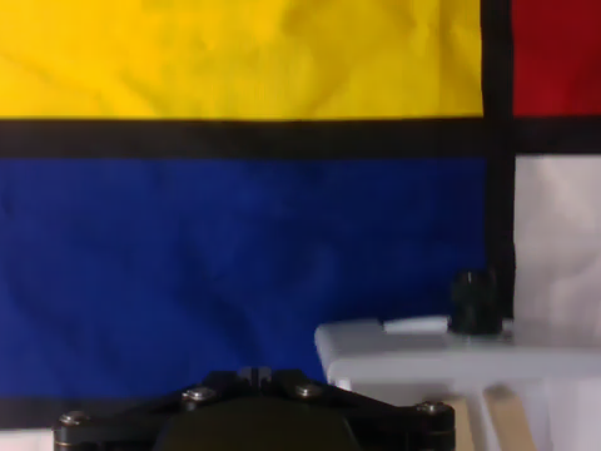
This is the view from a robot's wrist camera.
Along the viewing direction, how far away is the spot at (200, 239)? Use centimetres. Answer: Estimated at 37.6 cm.
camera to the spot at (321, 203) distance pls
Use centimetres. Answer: Depth: 37.9 cm.
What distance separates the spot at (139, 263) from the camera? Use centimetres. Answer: Around 37.4 cm.
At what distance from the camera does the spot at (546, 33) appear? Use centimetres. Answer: 37.8 cm, roughly.
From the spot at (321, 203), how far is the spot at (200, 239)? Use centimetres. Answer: I get 8.4 cm.
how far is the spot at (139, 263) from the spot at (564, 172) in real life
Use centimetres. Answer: Somewhere around 28.8 cm.
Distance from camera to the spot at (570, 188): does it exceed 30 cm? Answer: yes
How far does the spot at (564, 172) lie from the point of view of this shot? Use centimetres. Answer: About 38.6 cm.
